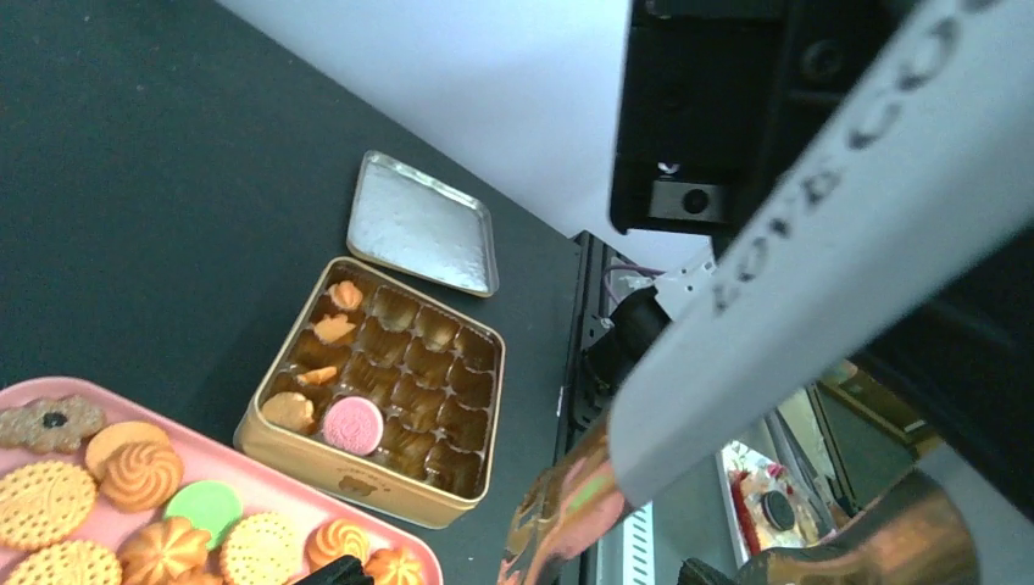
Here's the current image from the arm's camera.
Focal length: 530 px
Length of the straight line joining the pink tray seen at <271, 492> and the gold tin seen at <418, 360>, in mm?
157
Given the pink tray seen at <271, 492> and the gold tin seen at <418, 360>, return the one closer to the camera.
pink tray
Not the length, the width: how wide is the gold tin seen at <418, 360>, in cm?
18.2
